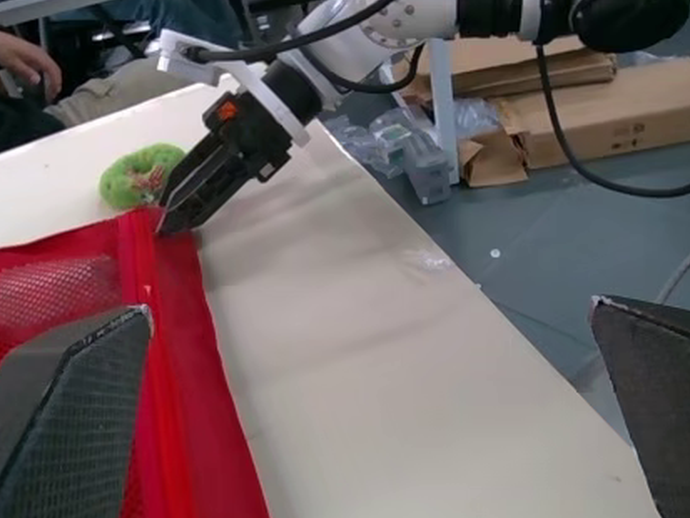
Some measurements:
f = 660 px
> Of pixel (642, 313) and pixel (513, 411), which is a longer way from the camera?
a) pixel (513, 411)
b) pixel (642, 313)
a
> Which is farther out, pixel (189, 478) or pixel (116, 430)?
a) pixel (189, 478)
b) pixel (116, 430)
a
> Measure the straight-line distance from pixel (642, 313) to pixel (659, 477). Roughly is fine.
2 cm
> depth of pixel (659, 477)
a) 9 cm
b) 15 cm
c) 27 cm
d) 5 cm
a
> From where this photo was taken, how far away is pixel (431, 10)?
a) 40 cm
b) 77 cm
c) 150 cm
a
